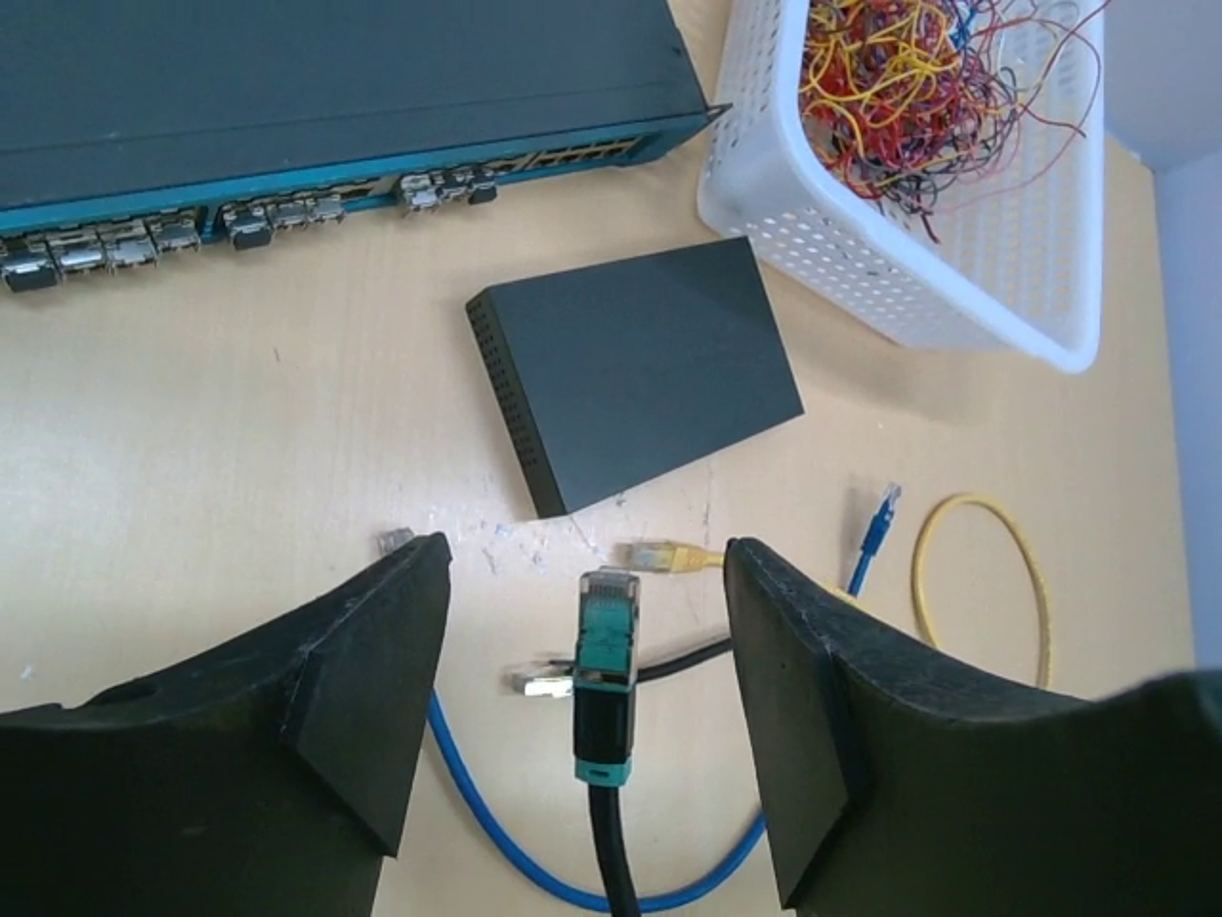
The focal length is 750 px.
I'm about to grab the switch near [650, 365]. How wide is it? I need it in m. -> 0.097 metres
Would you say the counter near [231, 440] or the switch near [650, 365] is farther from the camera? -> The switch
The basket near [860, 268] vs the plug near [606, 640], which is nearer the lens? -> The plug
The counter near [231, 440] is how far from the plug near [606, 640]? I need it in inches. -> 7.2 inches
